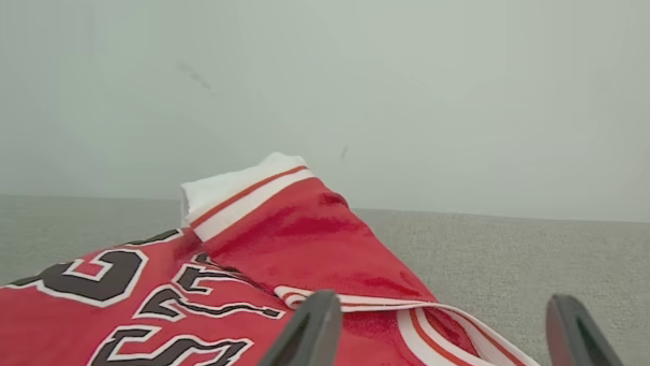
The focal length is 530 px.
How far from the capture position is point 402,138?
0.62m

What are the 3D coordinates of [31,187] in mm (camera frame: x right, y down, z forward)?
(-359, 11, 757)

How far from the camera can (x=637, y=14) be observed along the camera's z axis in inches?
20.53

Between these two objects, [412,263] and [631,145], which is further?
[631,145]

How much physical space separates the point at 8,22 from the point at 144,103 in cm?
16.1

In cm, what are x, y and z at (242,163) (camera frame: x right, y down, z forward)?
(-9.4, -2.1, 68.1)

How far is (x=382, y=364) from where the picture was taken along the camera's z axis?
232 mm

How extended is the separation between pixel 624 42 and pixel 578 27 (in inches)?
2.07

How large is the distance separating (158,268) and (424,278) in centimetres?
15.0

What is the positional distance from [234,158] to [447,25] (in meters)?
0.29

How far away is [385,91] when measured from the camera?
612 mm

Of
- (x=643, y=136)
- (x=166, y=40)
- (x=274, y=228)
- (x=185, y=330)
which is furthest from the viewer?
(x=166, y=40)

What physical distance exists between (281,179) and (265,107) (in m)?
0.33

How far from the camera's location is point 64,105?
71.1 cm

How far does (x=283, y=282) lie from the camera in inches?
11.06

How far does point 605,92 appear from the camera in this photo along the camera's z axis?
551 millimetres

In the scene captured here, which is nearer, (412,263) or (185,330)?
(185,330)

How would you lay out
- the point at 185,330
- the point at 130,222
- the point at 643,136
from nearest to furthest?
the point at 185,330
the point at 130,222
the point at 643,136

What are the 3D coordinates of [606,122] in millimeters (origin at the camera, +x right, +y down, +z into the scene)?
(315, -74, 560)

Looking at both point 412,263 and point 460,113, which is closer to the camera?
point 412,263

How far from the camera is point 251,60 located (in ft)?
2.10

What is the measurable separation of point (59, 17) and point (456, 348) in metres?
0.61

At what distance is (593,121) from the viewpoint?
0.56 m
